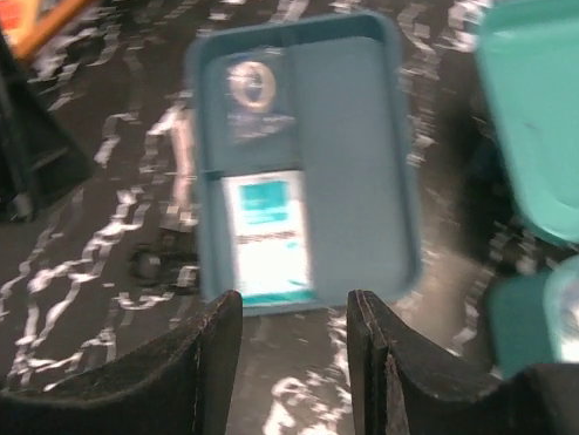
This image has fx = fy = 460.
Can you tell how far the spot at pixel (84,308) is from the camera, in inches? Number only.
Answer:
14.5
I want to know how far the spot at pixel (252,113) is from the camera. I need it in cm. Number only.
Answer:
35.5
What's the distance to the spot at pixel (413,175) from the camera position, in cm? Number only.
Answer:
34.8
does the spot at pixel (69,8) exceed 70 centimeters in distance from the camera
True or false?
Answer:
False
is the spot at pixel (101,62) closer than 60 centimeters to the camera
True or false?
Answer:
True
